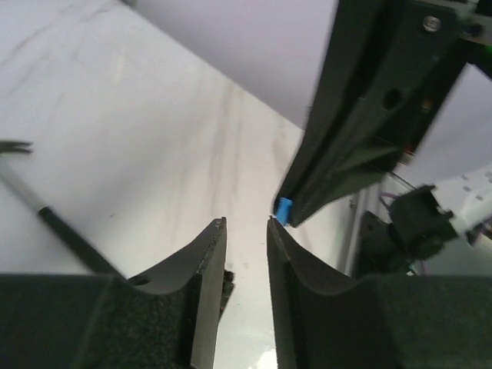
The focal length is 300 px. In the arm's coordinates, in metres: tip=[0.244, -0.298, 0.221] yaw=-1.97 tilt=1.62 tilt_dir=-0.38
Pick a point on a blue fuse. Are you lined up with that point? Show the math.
Blue fuse: at (282, 214)
Spot straight below the gripper: (141, 338)
Gap right in the image ≈ 0.025 m
Gap up in the image ≈ 0.010 m
Image right, in the arm's axes = (cos(yaw), sin(yaw)) = (cos(-1.97), sin(-1.97)) = (-0.389, -0.921)
Image up, in the arm's axes = (-sin(yaw), cos(yaw)) = (0.921, -0.389)
Move = gap right · image right + gap up · image up = 0.025 · (-0.389, -0.921) + 0.010 · (0.921, -0.389) = (-0.001, -0.027) m
New position = tip + move = (0.244, -0.298) + (-0.001, -0.027) = (0.243, -0.325) m
Length of the move = √((-0.001)² + (-0.027)²) = 0.027 m
Lined up (within 0.02 m)? 0.027 ≥ 0.02, so no
